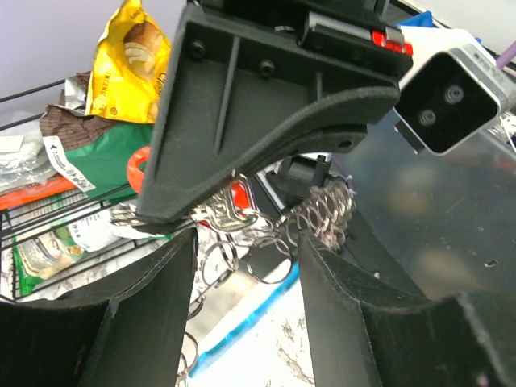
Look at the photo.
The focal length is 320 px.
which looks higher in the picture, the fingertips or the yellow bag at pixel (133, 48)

The yellow bag at pixel (133, 48)

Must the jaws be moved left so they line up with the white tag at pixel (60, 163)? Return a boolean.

True

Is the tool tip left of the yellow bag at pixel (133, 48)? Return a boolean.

False

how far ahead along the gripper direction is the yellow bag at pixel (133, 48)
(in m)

0.328

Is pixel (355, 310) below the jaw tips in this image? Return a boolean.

True

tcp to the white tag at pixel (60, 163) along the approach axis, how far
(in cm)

19.8

